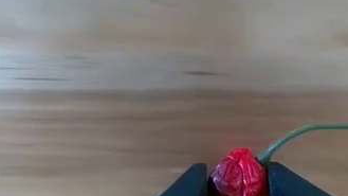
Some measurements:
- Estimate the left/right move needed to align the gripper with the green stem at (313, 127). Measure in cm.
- I'd say 2.5 centimeters to the right.
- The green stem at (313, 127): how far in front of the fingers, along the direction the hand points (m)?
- That'd be 0.011 meters.
